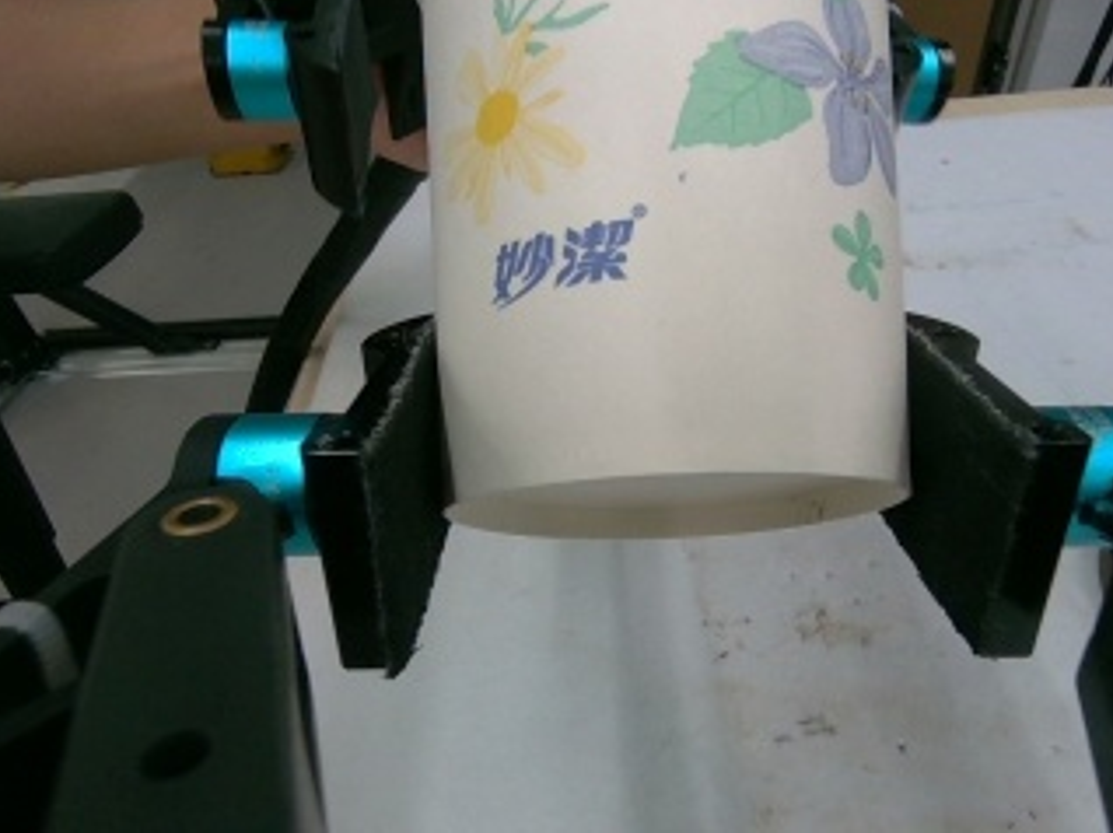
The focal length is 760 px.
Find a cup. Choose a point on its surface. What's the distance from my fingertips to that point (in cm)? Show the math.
Where the fingertips would meet: at (661, 456), depth ≈ 11.2 cm
Cup: at (666, 257), depth ≈ 7.8 cm
Forward = object depth - fingertip depth = 7.8 - 11.2 = -3.4 cm
Right of the fingertips ≈ -0.2 cm
Down from the fingertips ≈ -2.2 cm
Distance = sqrt(forward^2 + right^2 + down^2) = sqrt((-3.4)^2 + (-0.2)^2 + (-2.2)^2) = 4.1 cm
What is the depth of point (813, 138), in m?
0.082
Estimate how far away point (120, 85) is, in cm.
29.7
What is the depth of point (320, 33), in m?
0.126
